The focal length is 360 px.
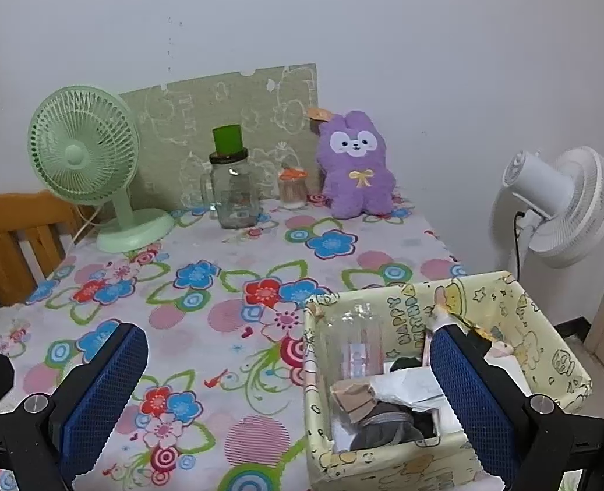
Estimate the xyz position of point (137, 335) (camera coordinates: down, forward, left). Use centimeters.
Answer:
(2.9, 10.1, 5.1)

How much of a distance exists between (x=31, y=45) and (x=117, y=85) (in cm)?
27.4

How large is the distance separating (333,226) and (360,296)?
0.35m

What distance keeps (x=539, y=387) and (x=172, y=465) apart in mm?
312

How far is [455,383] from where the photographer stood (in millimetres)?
93

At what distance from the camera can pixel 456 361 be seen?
0.09 m

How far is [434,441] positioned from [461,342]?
4.25 inches

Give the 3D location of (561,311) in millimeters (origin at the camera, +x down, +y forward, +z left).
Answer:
(259, 1075, -973)

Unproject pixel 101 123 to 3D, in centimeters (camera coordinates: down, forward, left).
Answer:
(-19.0, 47.7, 31.4)

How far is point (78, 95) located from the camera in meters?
0.45

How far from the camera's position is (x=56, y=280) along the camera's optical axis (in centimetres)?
54.2

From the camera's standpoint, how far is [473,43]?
0.64 m

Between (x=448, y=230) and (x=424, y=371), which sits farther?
(x=448, y=230)

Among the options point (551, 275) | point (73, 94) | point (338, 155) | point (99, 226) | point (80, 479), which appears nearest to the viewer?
point (80, 479)

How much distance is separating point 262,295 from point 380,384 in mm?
259

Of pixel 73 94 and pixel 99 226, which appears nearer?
pixel 73 94

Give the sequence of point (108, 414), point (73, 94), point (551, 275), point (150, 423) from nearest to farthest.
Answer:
point (108, 414) < point (150, 423) < point (73, 94) < point (551, 275)

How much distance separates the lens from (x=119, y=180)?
0.55m

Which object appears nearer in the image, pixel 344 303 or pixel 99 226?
pixel 344 303

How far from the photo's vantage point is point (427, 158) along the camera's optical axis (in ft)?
2.52

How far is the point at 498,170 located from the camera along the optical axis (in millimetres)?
790

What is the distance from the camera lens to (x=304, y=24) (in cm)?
62.1

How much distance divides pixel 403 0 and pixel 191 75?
47.4cm
